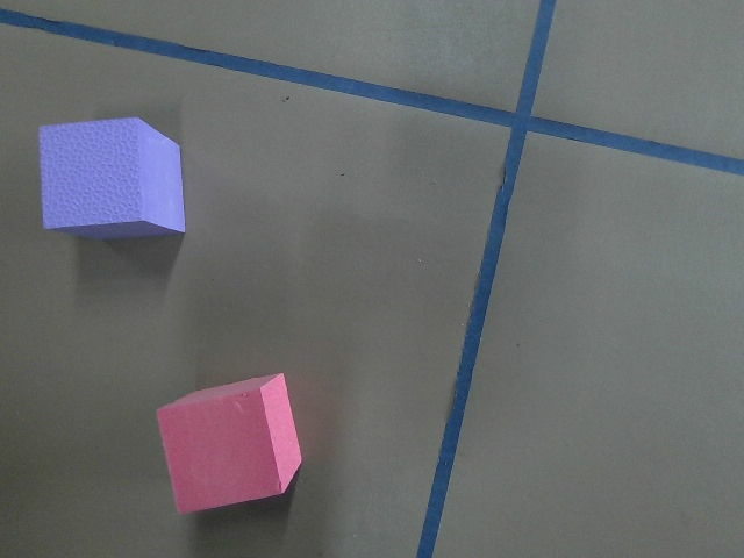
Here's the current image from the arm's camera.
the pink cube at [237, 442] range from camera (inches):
11.7
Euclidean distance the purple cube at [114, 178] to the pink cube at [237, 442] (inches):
6.6
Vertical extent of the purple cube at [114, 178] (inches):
2.3
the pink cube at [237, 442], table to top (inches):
2.6
